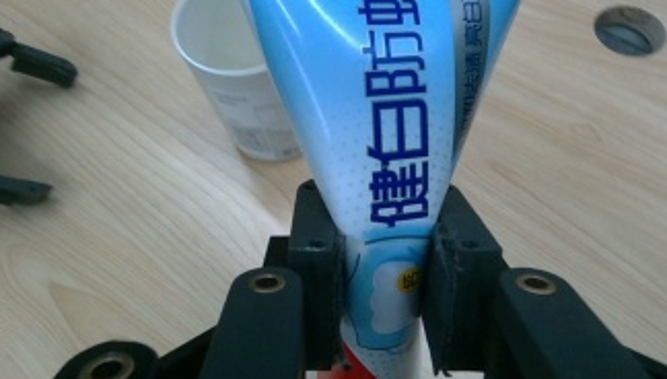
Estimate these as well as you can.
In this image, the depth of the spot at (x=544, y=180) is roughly 281 millimeters.
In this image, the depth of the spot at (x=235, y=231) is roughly 280 millimeters.
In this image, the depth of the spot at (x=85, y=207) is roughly 294 millimeters.
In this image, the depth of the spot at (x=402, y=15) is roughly 69 millimeters.
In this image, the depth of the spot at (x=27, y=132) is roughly 323 millimeters.
